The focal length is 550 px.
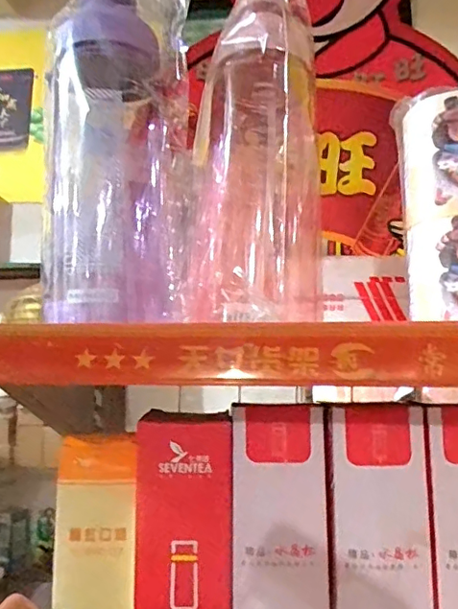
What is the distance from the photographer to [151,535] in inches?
15.60

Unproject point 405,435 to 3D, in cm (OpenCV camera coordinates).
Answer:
(12.9, 9.6, 39.8)

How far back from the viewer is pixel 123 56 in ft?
1.45

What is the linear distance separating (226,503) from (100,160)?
0.28m

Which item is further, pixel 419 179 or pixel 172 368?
pixel 419 179

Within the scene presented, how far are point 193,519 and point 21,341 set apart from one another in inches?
6.93

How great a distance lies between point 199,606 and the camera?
1.276 ft

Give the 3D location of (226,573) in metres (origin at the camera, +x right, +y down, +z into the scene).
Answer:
(-0.002, 0.193, 0.392)

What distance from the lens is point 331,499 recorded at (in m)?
0.40

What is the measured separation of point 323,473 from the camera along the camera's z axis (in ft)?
1.31

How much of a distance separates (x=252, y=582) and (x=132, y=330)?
204mm

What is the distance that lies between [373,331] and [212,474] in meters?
0.16

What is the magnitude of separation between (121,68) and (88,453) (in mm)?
304

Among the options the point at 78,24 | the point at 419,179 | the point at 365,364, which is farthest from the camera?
the point at 78,24

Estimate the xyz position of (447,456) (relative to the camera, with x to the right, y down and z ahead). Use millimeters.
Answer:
(159, 111, 397)

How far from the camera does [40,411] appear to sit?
1.687 ft

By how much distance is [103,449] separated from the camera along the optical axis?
0.42 meters

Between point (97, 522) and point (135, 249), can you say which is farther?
point (135, 249)

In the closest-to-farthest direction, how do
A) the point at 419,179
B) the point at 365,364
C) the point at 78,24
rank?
1. the point at 365,364
2. the point at 419,179
3. the point at 78,24

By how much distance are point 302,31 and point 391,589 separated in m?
0.44

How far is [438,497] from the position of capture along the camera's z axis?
0.39m

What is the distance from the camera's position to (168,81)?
0.48m
